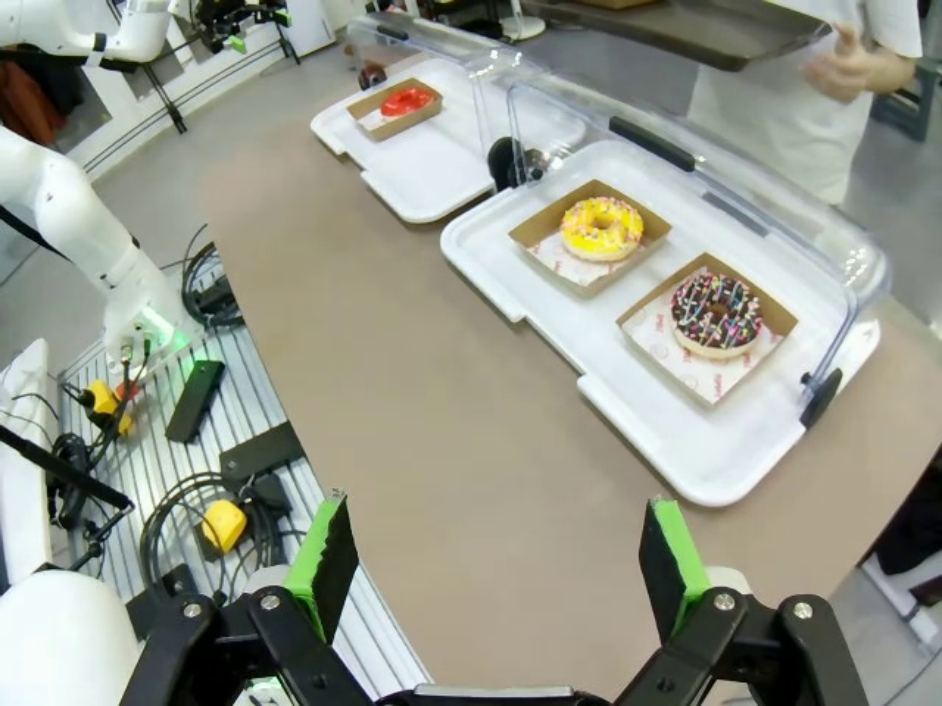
### Smaller in real life: the sprinkled donut at (717, 319) or the cardboard box at (537, 236)?
A: the sprinkled donut
B: the cardboard box
A

### With the cardboard box at (537, 236) as the goal, is the required motion of the tray at (714, 452) to the left or to the right in the image?
A: right
B: left
B

### which direction does the sprinkled donut at (717, 319) have to move sideways to be centered in the pic?
A: left
B: right
A

